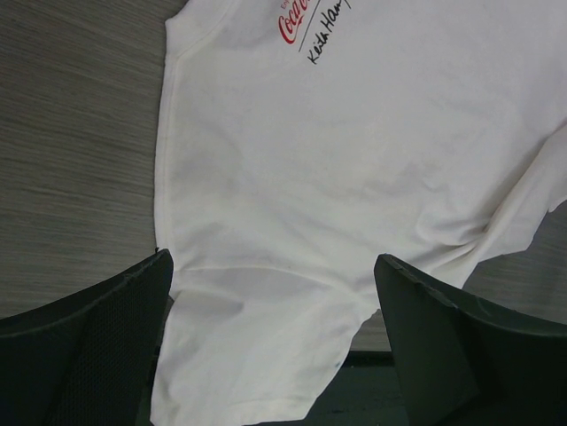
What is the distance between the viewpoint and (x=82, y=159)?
24.2cm

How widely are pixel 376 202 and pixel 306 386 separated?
0.699ft

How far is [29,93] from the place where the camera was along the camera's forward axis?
8.70 inches

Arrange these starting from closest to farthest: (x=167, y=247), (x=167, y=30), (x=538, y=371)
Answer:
(x=538, y=371)
(x=167, y=30)
(x=167, y=247)

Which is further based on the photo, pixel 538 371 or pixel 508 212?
pixel 508 212

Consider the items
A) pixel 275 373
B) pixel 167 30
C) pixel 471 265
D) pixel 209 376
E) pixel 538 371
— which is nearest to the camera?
pixel 538 371

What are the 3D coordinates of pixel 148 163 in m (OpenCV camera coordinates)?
(-0.102, -0.039, 0.261)

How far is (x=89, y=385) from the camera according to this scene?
0.08 m

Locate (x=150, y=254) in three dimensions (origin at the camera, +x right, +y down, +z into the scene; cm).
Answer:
(-10.8, 3.2, 27.8)

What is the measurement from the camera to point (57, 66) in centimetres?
22.3

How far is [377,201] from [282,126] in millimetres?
134

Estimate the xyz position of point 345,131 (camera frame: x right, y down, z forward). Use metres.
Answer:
(0.058, -0.078, 0.326)

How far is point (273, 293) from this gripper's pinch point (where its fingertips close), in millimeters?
196

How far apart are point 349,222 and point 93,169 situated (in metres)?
0.23

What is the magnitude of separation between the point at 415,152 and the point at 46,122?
0.33m

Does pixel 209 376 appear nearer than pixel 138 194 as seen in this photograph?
No

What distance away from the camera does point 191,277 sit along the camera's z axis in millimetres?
297

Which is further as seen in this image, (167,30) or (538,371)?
(167,30)

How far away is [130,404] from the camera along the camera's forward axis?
4.05 inches

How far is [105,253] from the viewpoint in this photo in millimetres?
264

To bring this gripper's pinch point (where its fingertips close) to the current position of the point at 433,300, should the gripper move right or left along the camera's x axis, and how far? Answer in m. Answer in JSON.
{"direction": "right", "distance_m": 0.043}

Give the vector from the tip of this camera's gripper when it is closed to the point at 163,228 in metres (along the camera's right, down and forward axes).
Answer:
(-0.093, -0.007, 0.128)

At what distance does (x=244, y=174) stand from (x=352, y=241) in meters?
0.14

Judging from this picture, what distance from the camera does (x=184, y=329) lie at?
0.30 m

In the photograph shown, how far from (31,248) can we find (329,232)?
24.6cm

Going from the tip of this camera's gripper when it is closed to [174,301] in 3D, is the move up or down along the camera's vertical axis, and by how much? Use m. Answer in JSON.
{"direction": "down", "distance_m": 0.055}

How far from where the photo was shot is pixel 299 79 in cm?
29.4
